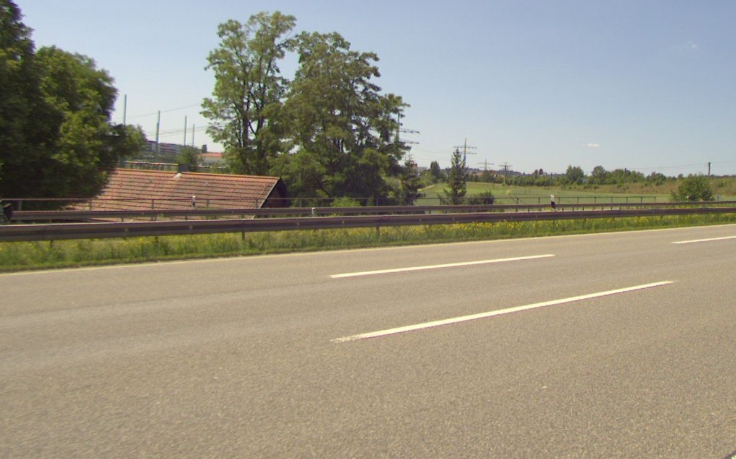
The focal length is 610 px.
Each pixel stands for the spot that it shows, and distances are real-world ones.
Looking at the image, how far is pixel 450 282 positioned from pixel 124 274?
565 centimetres

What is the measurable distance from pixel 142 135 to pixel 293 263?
39.8m

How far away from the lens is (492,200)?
4344 centimetres

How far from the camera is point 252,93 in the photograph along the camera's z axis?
53645 mm

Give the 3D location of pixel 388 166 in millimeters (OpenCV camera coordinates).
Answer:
(1278, -3590, 36430)

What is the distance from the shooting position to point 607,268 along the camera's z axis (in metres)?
11.6

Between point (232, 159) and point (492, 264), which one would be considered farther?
point (232, 159)

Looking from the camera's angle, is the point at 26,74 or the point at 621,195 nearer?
the point at 26,74

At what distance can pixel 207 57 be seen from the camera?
54.6m

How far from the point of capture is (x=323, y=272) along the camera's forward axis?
11201 mm

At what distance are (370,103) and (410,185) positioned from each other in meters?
9.82

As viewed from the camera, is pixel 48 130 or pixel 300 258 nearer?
pixel 300 258

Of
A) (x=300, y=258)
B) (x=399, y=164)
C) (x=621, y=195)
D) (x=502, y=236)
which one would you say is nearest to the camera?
(x=300, y=258)

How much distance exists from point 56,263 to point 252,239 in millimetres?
4621

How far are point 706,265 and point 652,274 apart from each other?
2.17 m

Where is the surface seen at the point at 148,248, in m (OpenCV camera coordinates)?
(-4.61, 0.37, 13.61)

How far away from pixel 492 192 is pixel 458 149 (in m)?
4.38

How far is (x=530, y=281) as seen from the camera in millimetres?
9956

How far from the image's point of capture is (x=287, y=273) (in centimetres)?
1107

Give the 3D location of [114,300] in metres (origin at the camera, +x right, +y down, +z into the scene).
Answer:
(-3.34, 0.89, 8.59)

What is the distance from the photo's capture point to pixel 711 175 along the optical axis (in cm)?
6812

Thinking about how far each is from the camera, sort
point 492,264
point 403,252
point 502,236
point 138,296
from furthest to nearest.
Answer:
point 502,236, point 403,252, point 492,264, point 138,296

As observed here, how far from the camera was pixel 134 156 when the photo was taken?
46.2 meters
